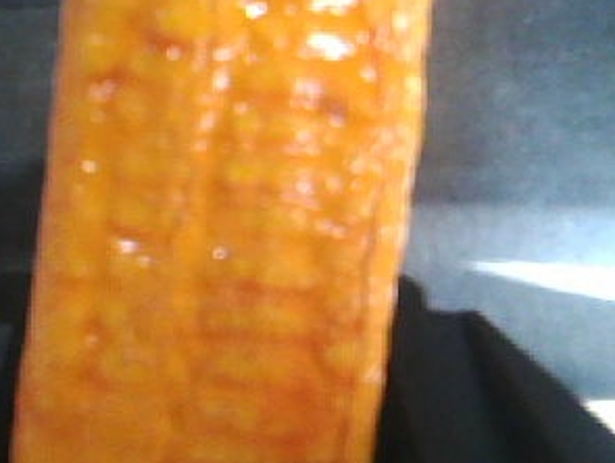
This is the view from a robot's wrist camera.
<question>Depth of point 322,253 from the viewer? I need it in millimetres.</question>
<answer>91mm</answer>
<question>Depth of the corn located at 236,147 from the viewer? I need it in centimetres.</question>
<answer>8.8cm</answer>
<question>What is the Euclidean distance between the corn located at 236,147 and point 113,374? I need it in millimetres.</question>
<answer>22mm</answer>
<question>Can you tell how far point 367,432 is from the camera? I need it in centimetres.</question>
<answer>9.5cm</answer>
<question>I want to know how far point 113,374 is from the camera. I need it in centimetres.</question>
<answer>8.8cm</answer>
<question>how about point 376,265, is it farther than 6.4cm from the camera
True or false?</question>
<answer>true</answer>
